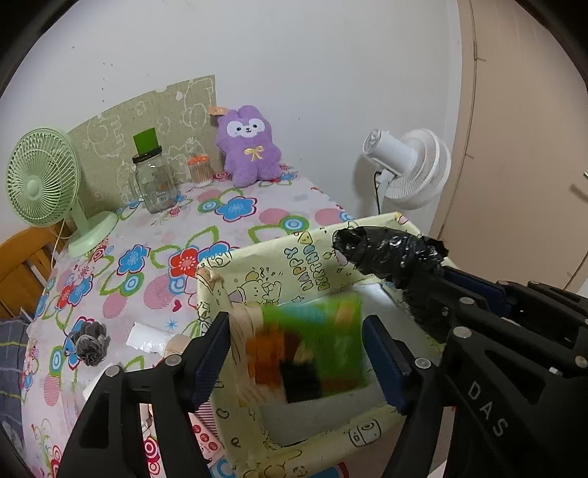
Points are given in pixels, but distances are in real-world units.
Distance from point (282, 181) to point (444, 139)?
34.7 inches
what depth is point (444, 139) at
31.3 inches
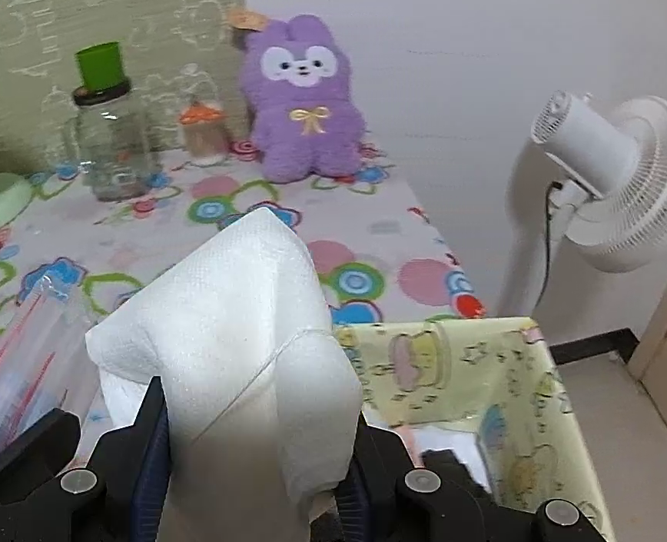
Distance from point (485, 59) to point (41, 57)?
25.5 inches
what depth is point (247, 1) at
21.3 inches
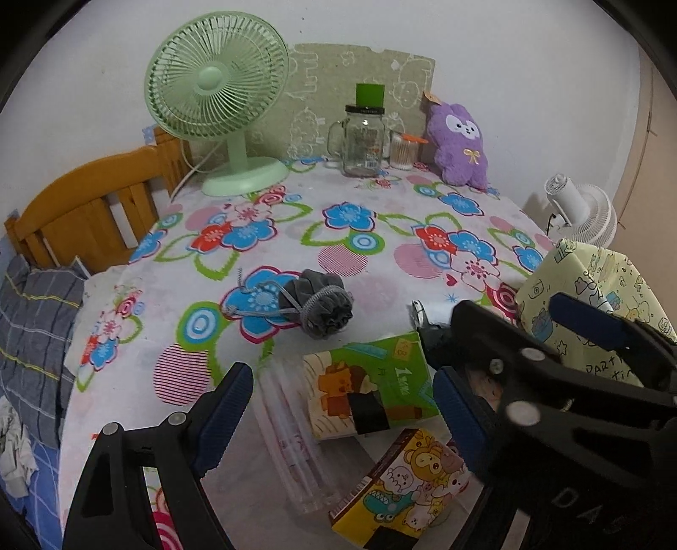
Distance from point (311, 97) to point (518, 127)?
22.4 inches
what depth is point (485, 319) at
3.3 inches
